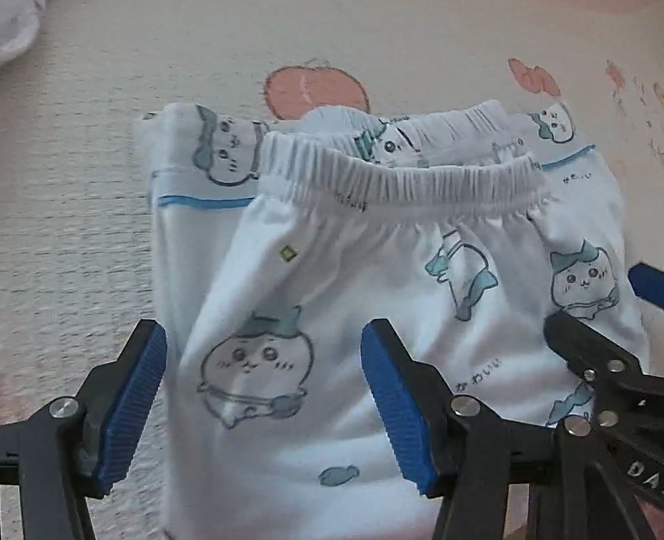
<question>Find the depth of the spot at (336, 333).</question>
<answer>About 118 mm</answer>
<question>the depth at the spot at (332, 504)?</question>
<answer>About 108 mm</answer>
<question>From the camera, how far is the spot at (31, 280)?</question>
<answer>About 105 mm</answer>
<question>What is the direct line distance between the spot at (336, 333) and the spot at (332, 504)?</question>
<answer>About 53 mm</answer>
